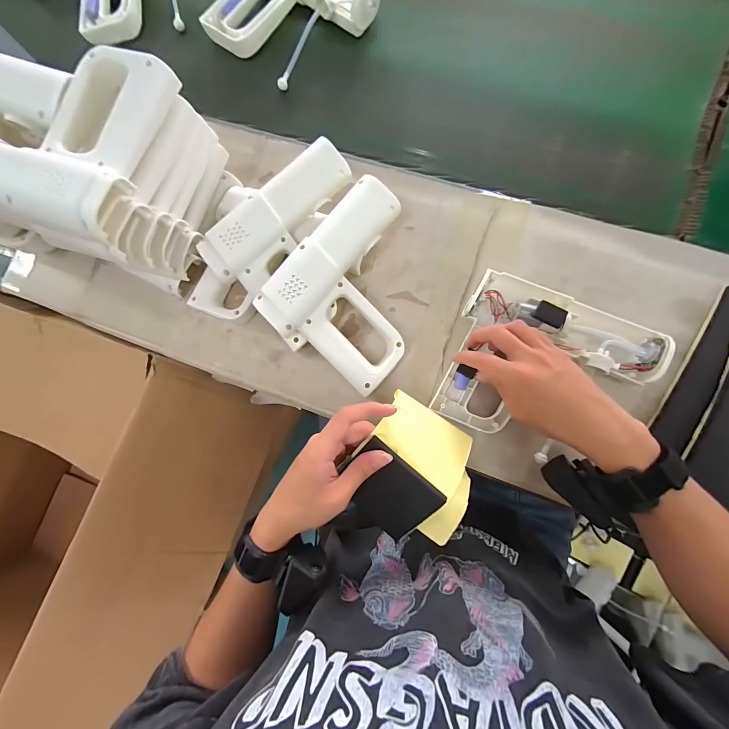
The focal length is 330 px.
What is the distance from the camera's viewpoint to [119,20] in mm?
519

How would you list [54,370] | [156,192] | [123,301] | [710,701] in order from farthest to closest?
[54,370] → [123,301] → [156,192] → [710,701]

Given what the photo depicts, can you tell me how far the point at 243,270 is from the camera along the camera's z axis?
0.414 metres

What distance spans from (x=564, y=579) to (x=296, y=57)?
83.8 cm

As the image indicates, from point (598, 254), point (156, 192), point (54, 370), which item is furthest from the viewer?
point (54, 370)

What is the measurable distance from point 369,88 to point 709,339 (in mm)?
551

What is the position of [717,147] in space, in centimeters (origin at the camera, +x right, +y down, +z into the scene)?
(44.8, -27.5, 42.3)

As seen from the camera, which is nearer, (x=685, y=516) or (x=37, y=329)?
(x=685, y=516)

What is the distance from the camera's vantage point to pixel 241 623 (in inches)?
12.84

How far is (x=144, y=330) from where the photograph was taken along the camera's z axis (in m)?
0.466

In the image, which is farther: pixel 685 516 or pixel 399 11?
pixel 399 11

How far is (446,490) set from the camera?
1.050 ft

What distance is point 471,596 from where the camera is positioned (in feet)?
1.023

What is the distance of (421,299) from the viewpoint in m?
0.431

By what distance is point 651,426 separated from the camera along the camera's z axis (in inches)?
14.92

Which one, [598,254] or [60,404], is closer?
[598,254]

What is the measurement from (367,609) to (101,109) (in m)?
0.547

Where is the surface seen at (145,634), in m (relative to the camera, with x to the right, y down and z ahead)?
(-0.318, 0.392, 0.485)

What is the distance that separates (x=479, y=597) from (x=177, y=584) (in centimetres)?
46.3

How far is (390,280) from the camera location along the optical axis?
44.1 cm

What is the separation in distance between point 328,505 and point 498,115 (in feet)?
1.821

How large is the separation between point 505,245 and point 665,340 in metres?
0.201

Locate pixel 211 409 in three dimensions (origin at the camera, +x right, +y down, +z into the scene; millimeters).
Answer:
(-248, 72, 541)
